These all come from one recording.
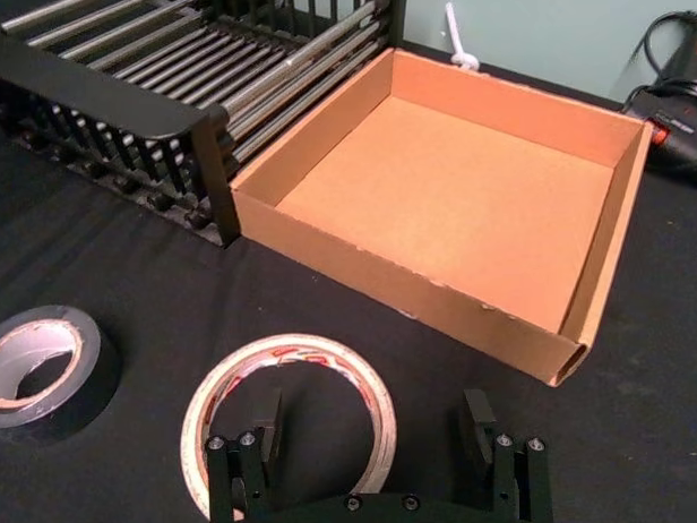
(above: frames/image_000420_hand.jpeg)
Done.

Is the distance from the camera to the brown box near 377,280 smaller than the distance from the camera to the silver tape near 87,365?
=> Nope.
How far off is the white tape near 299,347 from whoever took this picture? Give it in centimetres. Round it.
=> Depth: 22 centimetres.
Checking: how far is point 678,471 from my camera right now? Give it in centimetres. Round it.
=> I'd estimate 19 centimetres.
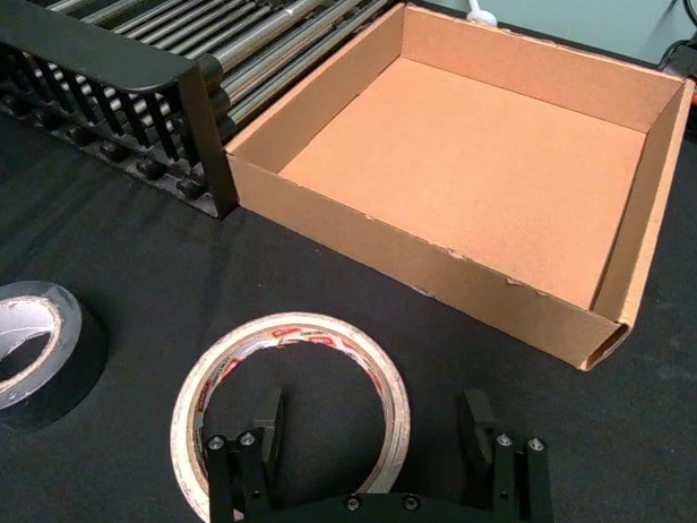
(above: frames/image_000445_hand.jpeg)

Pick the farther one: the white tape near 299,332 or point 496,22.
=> The farther one is point 496,22.
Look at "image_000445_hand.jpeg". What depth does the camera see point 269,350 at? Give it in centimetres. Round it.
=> 20 centimetres from the camera.
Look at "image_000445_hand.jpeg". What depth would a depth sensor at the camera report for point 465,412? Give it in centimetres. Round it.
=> It's about 17 centimetres away.
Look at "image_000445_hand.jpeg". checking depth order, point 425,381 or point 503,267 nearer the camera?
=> Point 425,381 is the nearer one.
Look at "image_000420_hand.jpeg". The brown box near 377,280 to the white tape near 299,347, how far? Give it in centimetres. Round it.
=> They're about 5 centimetres apart.
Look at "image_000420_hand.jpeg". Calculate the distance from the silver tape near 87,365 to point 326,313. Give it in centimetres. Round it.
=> Straight line: 11 centimetres.
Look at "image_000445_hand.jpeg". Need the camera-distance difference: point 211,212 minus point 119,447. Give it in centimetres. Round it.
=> 7 centimetres farther.
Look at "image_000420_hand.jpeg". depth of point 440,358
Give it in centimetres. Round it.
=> Close to 23 centimetres.
